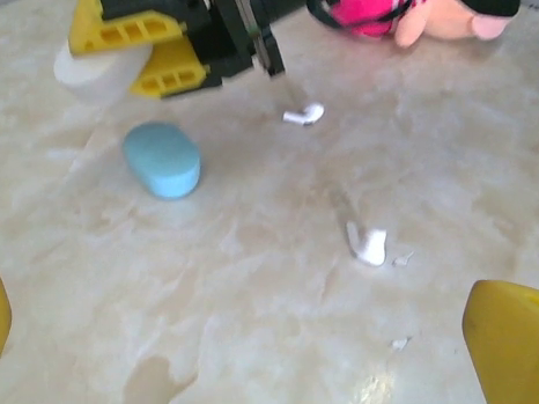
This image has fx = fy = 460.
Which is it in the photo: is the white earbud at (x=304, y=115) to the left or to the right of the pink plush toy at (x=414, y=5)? left
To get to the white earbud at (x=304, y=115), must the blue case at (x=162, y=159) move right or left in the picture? right
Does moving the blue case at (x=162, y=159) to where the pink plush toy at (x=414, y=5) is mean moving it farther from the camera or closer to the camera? farther
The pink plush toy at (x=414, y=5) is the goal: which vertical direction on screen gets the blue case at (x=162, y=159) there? up
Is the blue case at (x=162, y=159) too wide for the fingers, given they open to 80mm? no
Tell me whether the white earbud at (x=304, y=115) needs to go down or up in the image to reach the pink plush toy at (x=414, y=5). up
